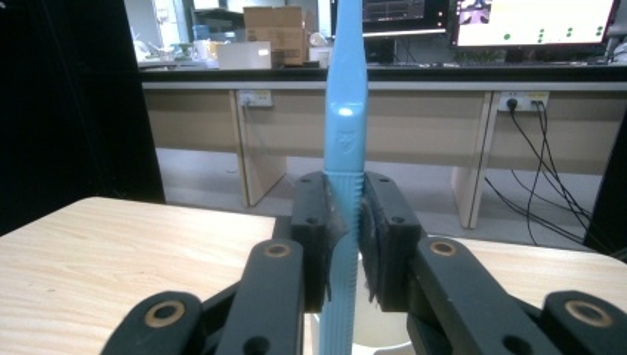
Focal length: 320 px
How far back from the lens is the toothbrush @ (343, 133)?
From the viewpoint of this photo, the toothbrush @ (343, 133) is 9.3 cm away.
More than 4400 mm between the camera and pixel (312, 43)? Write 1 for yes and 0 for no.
0
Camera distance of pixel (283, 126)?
The range from the camera to pixel (283, 126) is 165.3 cm.
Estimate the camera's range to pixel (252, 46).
From the lens, pixel (252, 46) is about 157.4 cm away.
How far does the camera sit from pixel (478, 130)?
In camera coordinates, pixel (478, 130) has a depth of 140.8 cm.
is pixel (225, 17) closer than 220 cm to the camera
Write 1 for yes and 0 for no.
0
